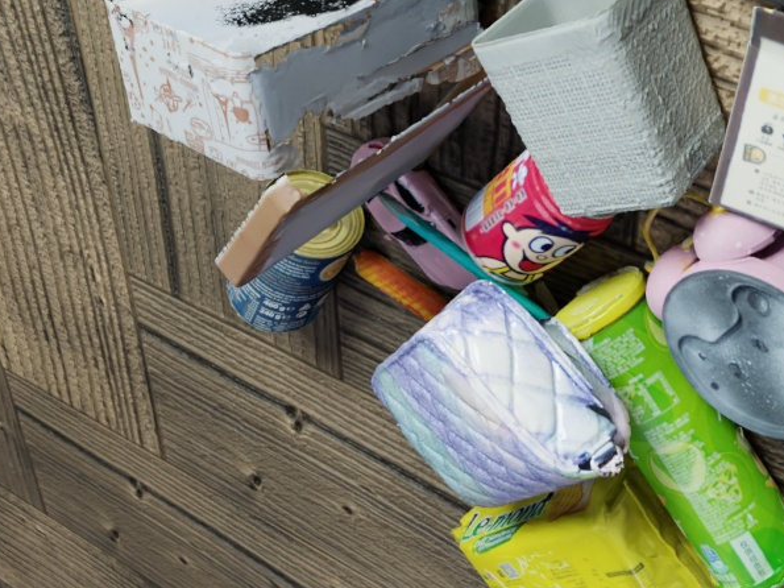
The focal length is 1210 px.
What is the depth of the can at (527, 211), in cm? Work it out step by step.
Edges: (463, 230), (612, 217)
True size ≈ 9.1 cm
Apparent size = √((612 - 463)² + (230 - 217)²) = 150 px
Distance = focal length × true size / apparent size = 1210 × 9.1 / 150 = 73.4 cm
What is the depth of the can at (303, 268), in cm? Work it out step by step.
Edges: (329, 175), (258, 330)
True size ≈ 12.5 cm
Apparent size = √((329 - 258)² + (330 - 175)²) = 170 px
Distance = focal length × true size / apparent size = 1210 × 12.5 / 170 = 89.0 cm
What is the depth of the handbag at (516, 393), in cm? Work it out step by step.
Edges: (453, 298), (609, 476)
True size ≈ 14.9 cm
Apparent size = √((609 - 453)² + (476 - 298)²) = 237 px
Distance = focal length × true size / apparent size = 1210 × 14.9 / 237 = 76.1 cm
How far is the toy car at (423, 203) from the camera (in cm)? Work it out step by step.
Edges: (361, 145), (471, 283)
True size ≈ 12.1 cm
Apparent size = √((471 - 361)² + (283 - 145)²) = 176 px
Distance = focal length × true size / apparent size = 1210 × 12.1 / 176 = 83.2 cm
